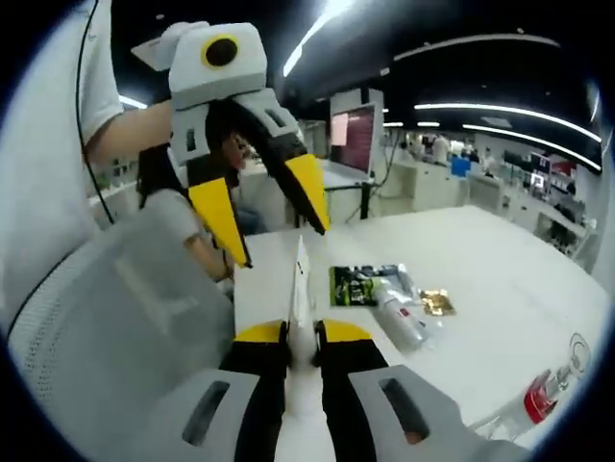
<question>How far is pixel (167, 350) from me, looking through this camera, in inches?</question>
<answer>6.4 in</answer>
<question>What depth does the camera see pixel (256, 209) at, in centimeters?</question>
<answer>191.2 cm</answer>
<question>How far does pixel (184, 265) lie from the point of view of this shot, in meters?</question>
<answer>0.252 m</answer>
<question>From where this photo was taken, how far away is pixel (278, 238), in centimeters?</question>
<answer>55.0 cm</answer>
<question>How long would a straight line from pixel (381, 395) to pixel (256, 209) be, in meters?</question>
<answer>1.947 m</answer>
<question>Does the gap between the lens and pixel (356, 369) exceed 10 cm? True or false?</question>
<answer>False</answer>
